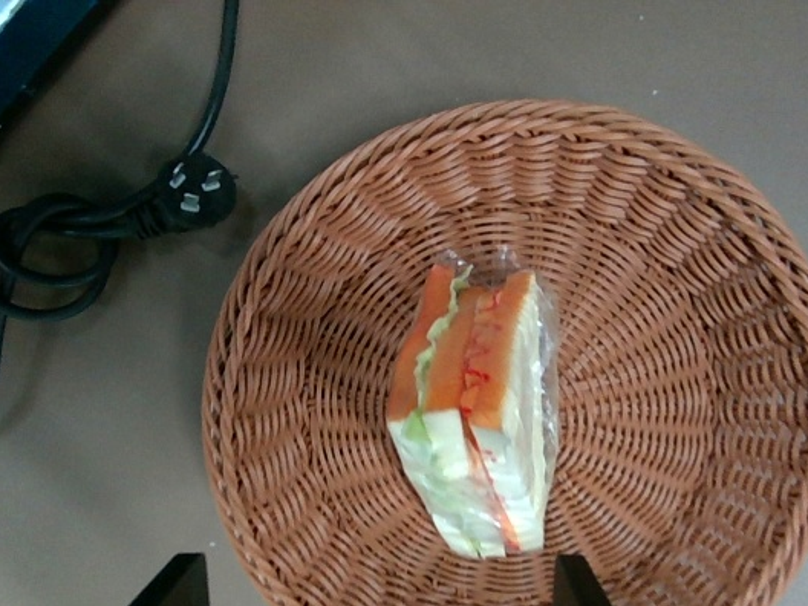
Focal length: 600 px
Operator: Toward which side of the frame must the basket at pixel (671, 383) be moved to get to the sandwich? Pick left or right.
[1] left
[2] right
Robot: 1
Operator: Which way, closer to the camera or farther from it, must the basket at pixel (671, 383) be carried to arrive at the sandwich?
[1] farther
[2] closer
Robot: 2
